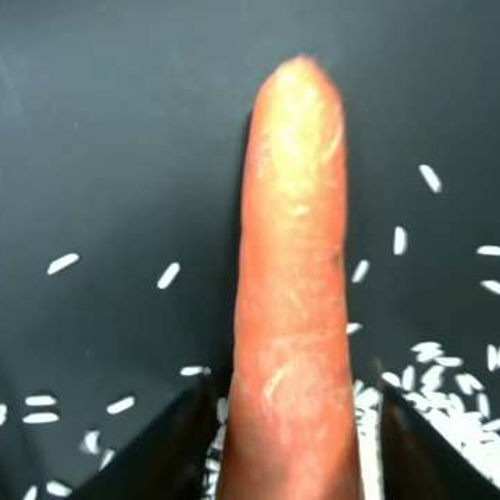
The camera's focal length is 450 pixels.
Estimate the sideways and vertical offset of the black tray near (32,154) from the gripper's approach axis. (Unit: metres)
You'd move 0.054 metres left and 0.049 metres up.
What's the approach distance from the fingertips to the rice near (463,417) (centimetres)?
2.0 centimetres.
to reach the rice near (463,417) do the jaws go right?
Yes.
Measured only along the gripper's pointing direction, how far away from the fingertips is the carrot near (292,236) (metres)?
Roughly 0.008 metres ahead of the tips.
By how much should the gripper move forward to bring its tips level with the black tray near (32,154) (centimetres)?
2.2 centimetres.
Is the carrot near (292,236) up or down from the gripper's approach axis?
It's up.
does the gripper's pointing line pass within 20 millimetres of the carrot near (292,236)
No.
